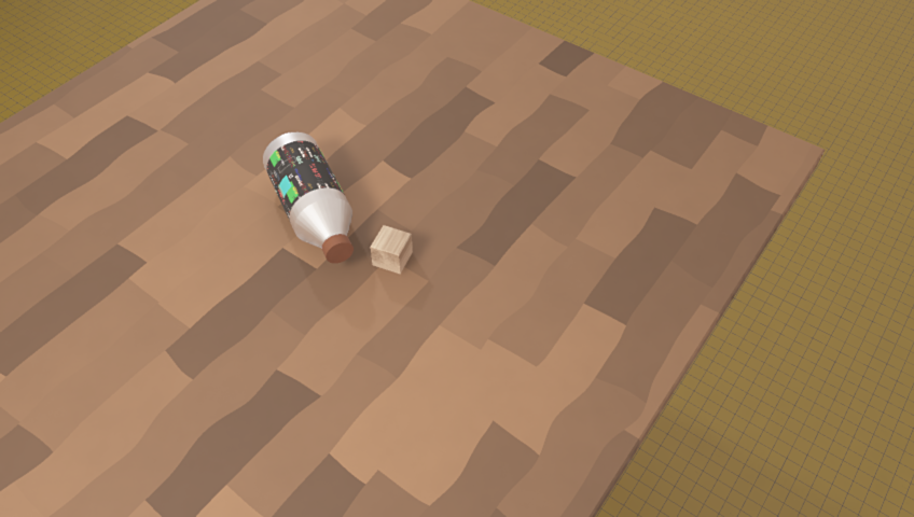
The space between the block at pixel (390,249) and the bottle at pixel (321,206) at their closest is 1.7 centimeters.
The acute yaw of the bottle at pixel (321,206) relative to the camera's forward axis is 26°.
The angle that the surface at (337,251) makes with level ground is 89°.
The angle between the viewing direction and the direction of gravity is 39°.
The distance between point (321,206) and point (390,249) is 8.4 centimeters.
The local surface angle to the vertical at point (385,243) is 89°.
